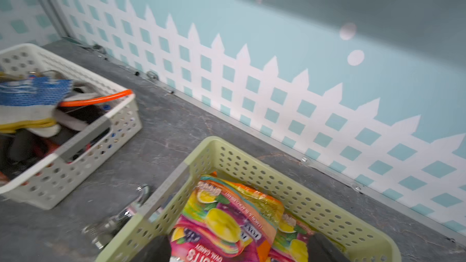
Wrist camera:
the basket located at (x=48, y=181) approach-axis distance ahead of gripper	13.5cm
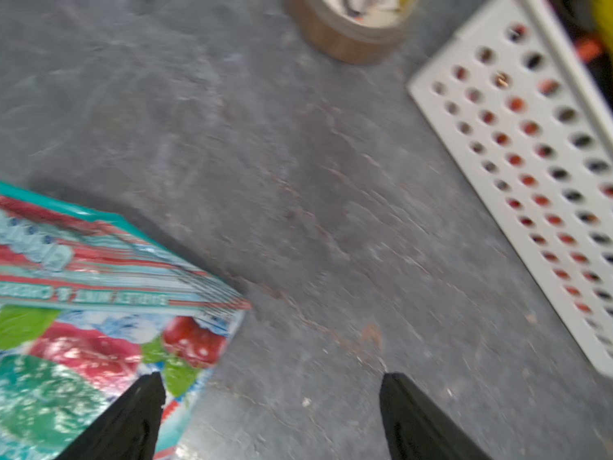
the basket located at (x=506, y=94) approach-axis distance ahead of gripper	9.8cm
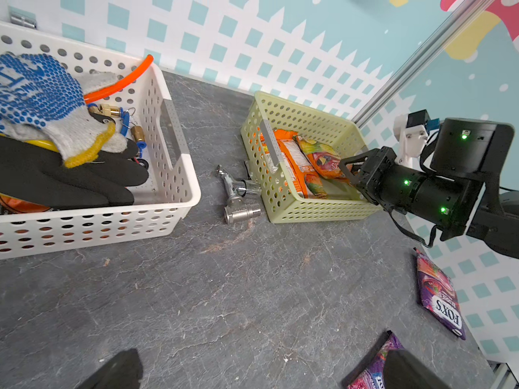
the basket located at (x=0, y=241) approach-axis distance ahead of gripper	11.5cm
